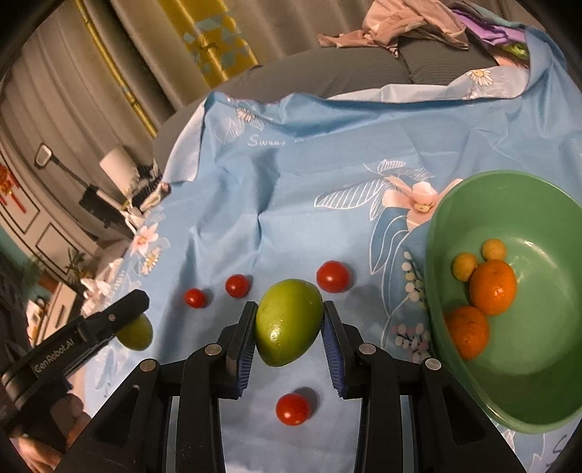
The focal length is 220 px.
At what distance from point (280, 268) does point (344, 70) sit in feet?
1.493

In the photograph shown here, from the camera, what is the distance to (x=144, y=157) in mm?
994

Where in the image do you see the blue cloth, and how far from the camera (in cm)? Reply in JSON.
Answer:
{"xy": [291, 204], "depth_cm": 27.9}

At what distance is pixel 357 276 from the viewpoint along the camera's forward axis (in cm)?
21.5

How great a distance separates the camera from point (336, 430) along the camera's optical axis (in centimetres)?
12.9

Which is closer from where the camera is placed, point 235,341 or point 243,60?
point 235,341

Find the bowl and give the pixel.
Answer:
(473, 378)

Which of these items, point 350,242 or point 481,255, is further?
point 350,242

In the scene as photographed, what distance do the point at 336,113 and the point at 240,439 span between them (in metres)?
0.558

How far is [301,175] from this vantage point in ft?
1.164

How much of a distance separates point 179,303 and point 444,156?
0.429 meters

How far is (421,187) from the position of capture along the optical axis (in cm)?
23.8

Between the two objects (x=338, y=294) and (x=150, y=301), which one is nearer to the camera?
(x=338, y=294)

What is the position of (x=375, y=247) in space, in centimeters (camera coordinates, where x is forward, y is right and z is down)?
(21.8, 8.6, -0.3)

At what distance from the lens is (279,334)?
94mm

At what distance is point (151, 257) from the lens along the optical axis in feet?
1.299

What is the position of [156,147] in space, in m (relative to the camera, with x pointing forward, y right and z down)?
(0.584, -0.436, -0.336)

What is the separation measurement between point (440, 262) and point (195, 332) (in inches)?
10.60

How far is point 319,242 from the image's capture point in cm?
25.3
